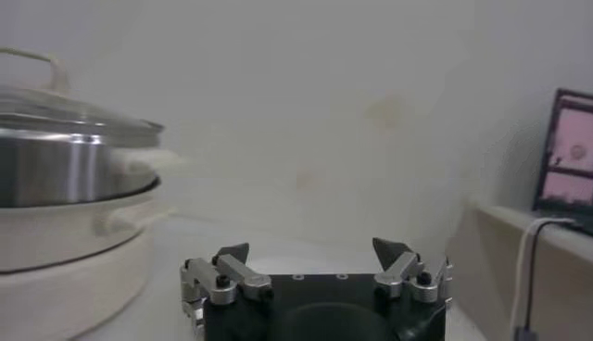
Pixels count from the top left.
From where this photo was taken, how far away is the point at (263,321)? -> 13.3 cm
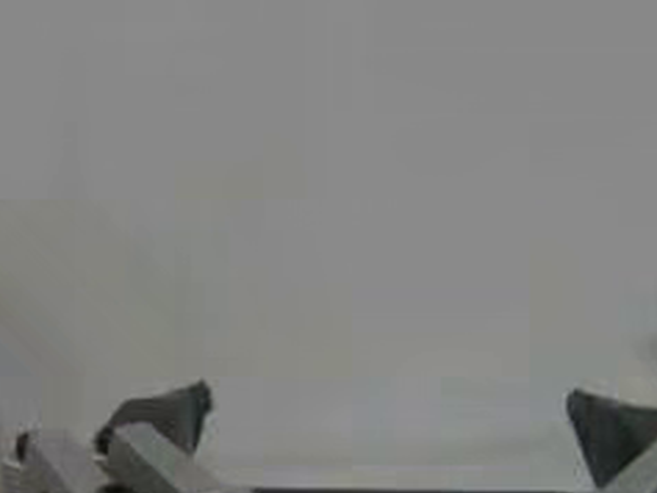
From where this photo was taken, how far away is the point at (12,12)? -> 71.6 cm
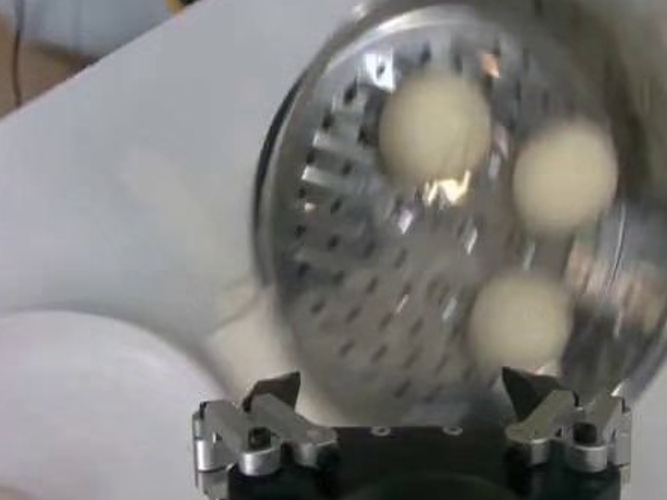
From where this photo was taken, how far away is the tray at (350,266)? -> 33.6 cm
